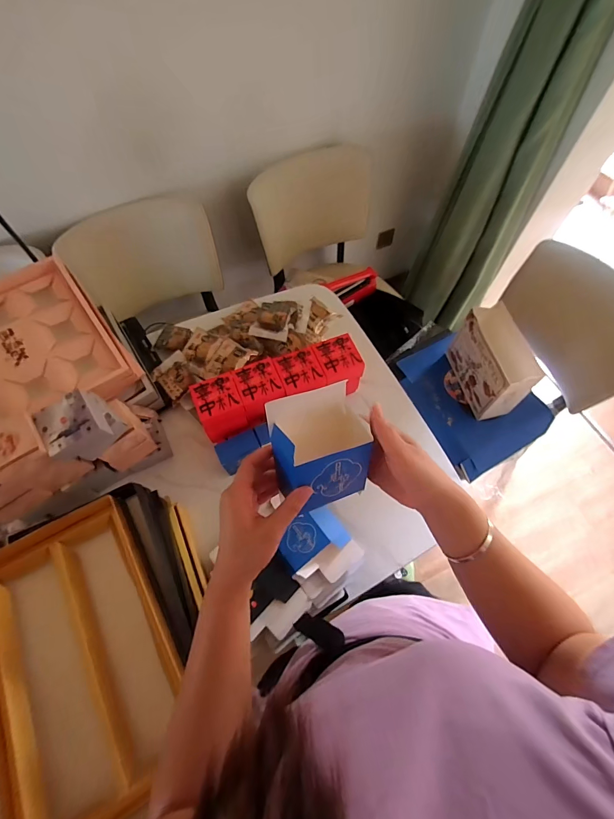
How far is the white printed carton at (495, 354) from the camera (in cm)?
108.7
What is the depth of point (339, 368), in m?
0.73
